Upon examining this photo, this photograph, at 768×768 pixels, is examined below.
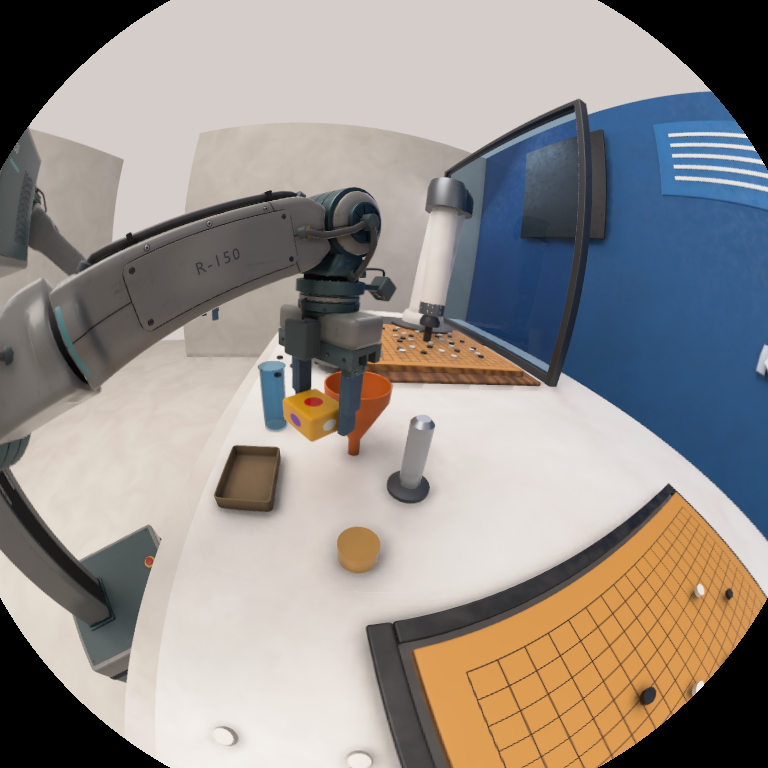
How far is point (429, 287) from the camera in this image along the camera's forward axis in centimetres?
103.1

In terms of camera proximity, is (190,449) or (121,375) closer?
(190,449)

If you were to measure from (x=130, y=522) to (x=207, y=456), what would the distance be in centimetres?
118.8

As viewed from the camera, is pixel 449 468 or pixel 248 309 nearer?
pixel 449 468

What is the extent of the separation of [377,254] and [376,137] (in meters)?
1.550

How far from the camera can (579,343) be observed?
5.338 feet

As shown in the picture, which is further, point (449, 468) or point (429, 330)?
point (429, 330)

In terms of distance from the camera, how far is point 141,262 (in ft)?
0.307

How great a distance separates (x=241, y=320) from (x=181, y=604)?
3202 mm

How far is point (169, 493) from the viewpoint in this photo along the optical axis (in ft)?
3.404

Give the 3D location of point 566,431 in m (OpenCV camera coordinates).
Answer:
(0.530, 0.138, 0.635)

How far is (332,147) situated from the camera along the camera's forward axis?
2143 millimetres

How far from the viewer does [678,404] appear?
823 mm

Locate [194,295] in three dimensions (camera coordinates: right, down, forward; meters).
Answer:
(-0.119, -0.056, 0.130)

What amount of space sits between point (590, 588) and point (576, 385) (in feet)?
3.623

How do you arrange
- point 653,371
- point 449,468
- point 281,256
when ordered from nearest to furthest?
point 281,256
point 449,468
point 653,371

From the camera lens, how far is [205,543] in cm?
25.2

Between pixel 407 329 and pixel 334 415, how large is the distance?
1141 mm

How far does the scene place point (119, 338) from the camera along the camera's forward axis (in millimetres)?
97

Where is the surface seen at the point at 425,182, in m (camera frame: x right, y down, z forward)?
(0.500, -2.425, 2.521)

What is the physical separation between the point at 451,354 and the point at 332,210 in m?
0.897

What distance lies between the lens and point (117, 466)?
1036 millimetres

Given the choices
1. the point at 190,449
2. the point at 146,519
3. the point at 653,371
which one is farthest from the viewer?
the point at 190,449
